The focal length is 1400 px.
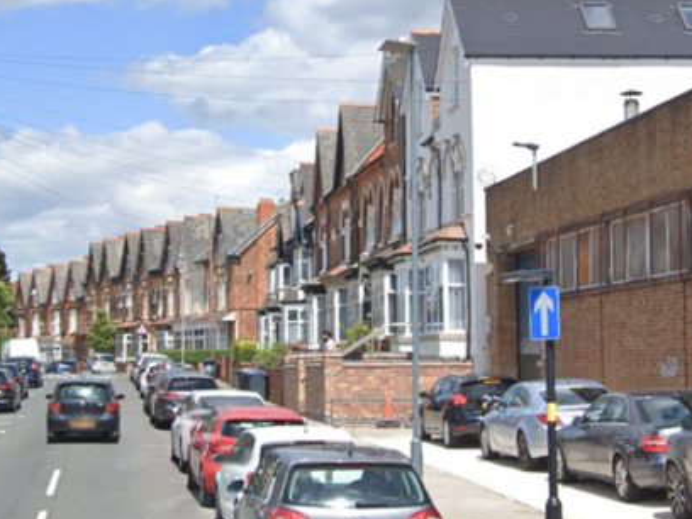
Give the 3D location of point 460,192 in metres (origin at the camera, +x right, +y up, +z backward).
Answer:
(3.15, 1.88, -39.83)

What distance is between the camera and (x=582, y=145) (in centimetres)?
3023

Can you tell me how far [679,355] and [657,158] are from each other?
3635mm

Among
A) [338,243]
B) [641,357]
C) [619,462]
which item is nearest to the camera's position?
[619,462]

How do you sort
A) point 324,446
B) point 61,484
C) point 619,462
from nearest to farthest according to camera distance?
point 324,446 < point 619,462 < point 61,484

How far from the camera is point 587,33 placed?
39216 millimetres

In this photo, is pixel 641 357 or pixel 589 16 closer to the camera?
pixel 641 357

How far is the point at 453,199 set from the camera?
40.6 meters

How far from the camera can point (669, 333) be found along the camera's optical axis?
2533 cm

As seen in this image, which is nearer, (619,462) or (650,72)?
(619,462)

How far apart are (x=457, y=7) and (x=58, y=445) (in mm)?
16851

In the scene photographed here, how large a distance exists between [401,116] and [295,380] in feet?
33.5

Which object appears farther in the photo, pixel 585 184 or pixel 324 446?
pixel 585 184

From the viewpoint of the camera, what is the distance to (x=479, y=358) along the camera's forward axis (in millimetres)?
38340

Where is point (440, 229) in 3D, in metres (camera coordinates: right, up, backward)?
(2.59, 0.84, -39.87)

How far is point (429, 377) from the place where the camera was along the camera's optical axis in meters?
37.3

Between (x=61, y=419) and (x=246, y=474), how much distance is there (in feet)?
49.4

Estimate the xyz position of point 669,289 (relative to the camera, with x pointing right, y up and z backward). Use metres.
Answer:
(5.54, -0.49, -25.32)

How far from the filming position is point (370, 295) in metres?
47.7

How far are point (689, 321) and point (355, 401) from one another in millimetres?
12361

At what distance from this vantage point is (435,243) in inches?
1545

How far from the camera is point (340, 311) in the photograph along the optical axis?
174ft

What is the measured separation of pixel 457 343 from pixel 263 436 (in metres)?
22.8
